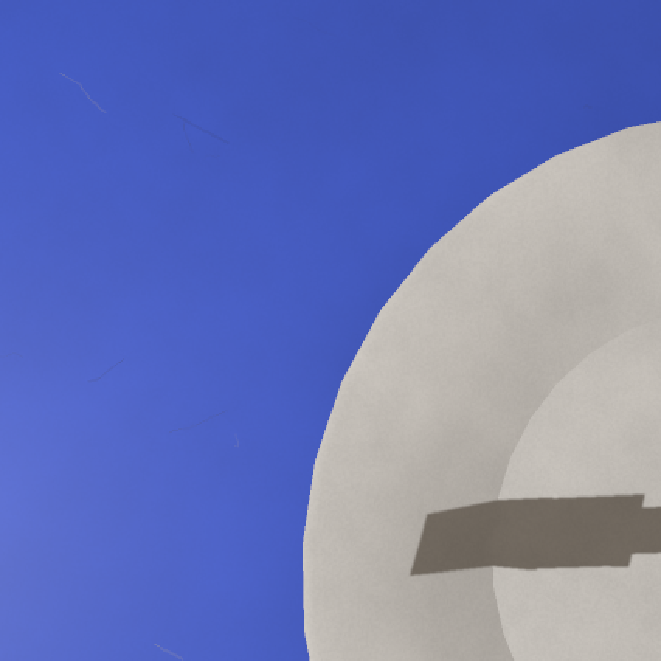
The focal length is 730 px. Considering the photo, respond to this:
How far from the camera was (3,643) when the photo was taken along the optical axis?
0.208m

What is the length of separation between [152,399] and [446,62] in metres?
0.132

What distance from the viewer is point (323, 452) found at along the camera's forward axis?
19.2 cm

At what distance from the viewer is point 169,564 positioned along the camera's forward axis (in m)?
0.209

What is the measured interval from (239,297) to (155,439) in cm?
4.7

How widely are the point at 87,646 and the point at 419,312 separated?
13.1 cm

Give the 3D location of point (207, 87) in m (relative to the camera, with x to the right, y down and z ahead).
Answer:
(-0.037, -0.072, 0.219)

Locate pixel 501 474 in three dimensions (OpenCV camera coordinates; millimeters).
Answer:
(49, 41, 206)

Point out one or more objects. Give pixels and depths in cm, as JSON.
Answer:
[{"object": "plate", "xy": [567, 463], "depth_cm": 20.6}]

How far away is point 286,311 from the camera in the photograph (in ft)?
0.702

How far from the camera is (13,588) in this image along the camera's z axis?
8.23 inches

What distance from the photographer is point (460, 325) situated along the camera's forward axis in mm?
199

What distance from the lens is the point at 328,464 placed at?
19.2 cm

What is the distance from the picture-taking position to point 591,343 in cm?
20.8
